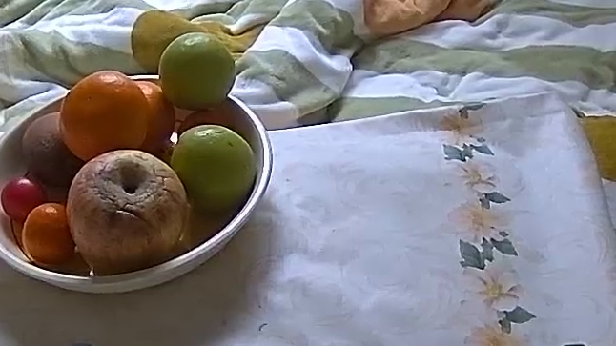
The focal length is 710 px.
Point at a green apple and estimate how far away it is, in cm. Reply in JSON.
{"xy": [215, 159], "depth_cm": 42.2}
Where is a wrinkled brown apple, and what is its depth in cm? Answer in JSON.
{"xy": [130, 211], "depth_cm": 37.4}
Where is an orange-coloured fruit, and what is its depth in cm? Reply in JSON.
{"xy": [103, 115], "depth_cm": 41.4}
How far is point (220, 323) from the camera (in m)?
0.393
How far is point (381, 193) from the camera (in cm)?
46.9
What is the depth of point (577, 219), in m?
0.440
